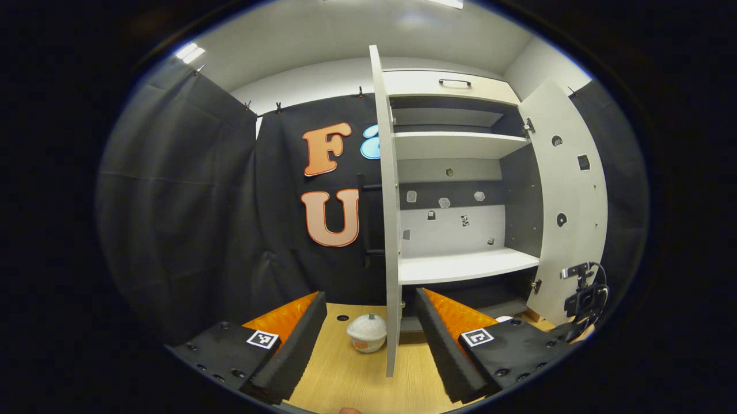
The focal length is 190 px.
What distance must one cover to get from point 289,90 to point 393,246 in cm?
173.5

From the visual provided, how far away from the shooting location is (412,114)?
0.684 metres

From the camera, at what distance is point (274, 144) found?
1.105m

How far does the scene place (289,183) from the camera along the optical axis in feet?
3.601

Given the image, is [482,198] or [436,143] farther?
[482,198]

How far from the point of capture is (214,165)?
0.733 m

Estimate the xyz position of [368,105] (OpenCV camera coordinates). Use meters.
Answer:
(0.002, -0.783, 1.041)

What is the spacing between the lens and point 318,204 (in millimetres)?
1064

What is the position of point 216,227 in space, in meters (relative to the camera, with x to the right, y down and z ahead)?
(-0.813, 0.112, 0.737)

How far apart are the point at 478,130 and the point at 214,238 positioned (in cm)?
151.4

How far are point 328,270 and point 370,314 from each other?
0.527m

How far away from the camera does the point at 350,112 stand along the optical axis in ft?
3.449

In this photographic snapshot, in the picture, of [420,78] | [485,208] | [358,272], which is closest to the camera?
[420,78]

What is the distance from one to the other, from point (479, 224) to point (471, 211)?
0.085 meters

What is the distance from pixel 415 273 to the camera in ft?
1.777

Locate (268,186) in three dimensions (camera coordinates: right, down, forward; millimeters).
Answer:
(-673, -175, 1097)

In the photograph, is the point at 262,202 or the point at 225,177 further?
the point at 262,202

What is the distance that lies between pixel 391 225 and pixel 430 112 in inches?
27.12

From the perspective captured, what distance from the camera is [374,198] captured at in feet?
3.294

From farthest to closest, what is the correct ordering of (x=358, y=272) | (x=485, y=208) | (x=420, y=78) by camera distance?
(x=358, y=272)
(x=485, y=208)
(x=420, y=78)

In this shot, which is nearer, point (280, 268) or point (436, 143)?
point (436, 143)

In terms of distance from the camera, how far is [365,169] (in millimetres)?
1023

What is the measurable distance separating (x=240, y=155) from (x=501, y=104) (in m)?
1.488
